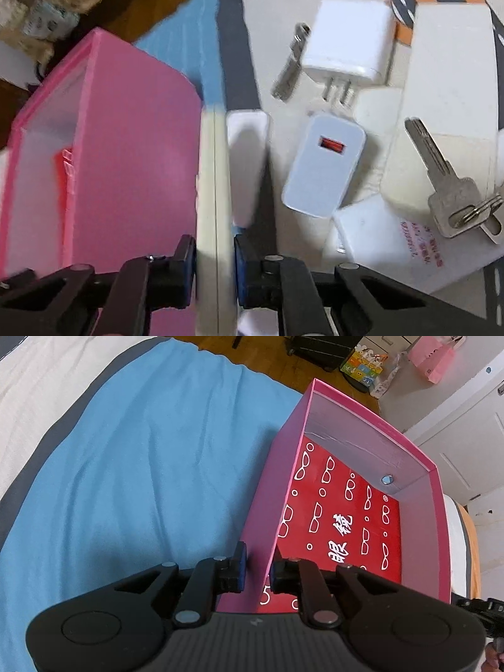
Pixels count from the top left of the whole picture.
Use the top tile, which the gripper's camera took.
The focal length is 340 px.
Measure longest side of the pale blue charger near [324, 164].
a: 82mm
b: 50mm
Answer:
b
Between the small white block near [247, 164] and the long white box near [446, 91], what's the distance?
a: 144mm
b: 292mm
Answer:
a
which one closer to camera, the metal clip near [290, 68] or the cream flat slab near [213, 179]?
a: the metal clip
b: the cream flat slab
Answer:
b
